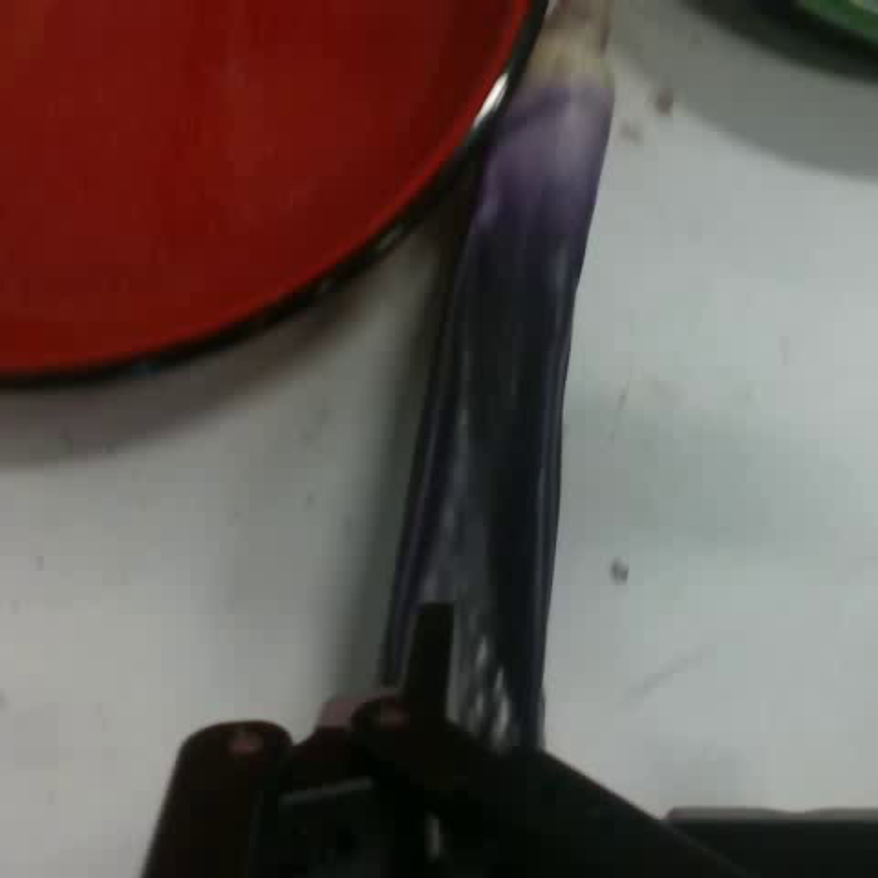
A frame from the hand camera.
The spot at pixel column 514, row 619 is 2.7 centimeters above the table.
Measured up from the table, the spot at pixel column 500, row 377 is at 3.2 centimeters.
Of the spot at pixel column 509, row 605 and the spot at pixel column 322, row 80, the spot at pixel column 322, row 80 is lower.
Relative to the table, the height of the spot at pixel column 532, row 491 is 3.0 centimeters.
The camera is 26.4 centimeters above the table.
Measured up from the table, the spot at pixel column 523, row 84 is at 3.0 centimeters.
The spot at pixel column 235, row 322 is 3.8 centimeters above the table.
